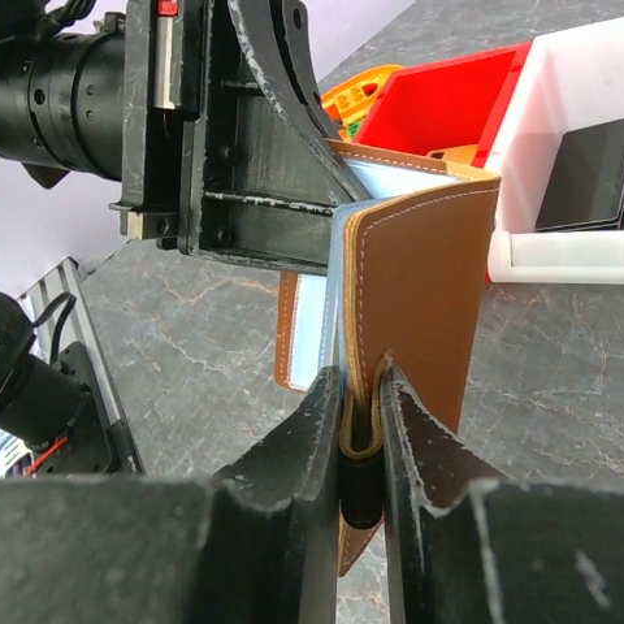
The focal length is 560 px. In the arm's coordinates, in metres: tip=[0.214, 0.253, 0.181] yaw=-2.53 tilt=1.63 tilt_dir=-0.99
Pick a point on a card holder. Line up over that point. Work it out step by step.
Card holder: pixel (391, 306)
Where the gripper would land: (521, 575)
Error right in the image ≈ 0.018 m (measured in the arm's xy plane; from this camera angle, the point appears left of the landing spot)
Error up in the image ≈ 0.002 m
Image right, in the arm's axes = (cos(yaw), sin(yaw)) = (cos(-2.53), sin(-2.53)) = (-0.819, -0.574)
Image up, in the arm's axes = (-sin(yaw), cos(yaw)) = (0.574, -0.819)
Move = error right · image right + error up · image up = 0.018 · (-0.819, -0.574) + 0.002 · (0.574, -0.819) = (-0.014, -0.012) m
New position = tip + move = (0.214, 0.253) + (-0.014, -0.012) = (0.200, 0.241) m
Length of the move = √((-0.014)² + (-0.012)²) = 0.018 m
Lined up before moving (within 0.02 m)? 0.018 < 0.02, so yes
